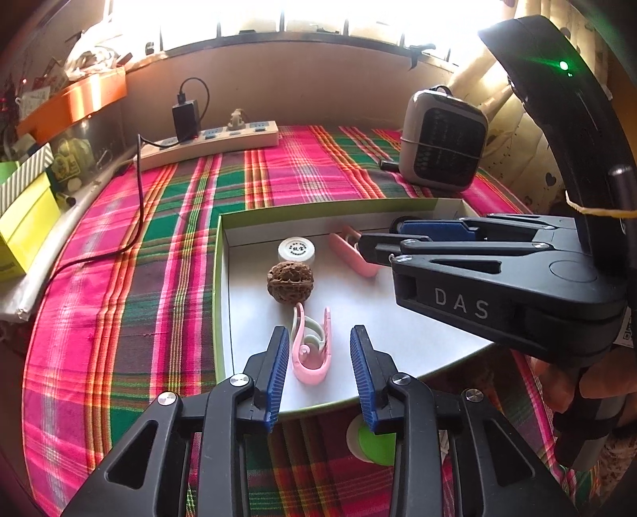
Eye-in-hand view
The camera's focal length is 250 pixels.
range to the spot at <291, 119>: 19 inches
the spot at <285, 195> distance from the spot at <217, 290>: 6 inches
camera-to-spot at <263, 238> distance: 8 inches
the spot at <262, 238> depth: 8 inches
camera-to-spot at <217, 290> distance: 5 inches
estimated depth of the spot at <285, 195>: 10 inches
